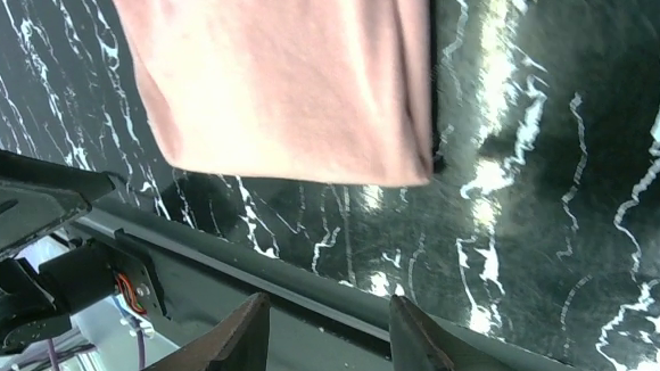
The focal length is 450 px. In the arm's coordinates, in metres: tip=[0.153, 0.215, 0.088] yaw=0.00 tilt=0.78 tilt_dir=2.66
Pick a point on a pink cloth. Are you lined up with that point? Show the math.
Pink cloth: at (277, 73)
Going straight down, the gripper lands at: (442, 223)
Offset right in the picture ≈ -0.071 m
Offset up in the picture ≈ 0.060 m
Picture right, in the arm's axes = (cos(yaw), sin(yaw)) = (cos(0.00), sin(0.00)) = (1.000, 0.000)
Picture up, in the arm's axes = (-sin(yaw), cos(yaw)) = (0.000, 1.000)
Move = offset right × picture right + offset up × picture up = -0.071 × (1.000, 0.000) + 0.060 × (0.000, 1.000) = (-0.071, 0.060) m
Target = tip + move = (0.153, 0.215) + (-0.071, 0.060) = (0.082, 0.275) m
Distance to move = √((-0.071)² + 0.060²) = 0.093 m
Lined up (within 0.02 m)? 0.093 ≥ 0.02, so no
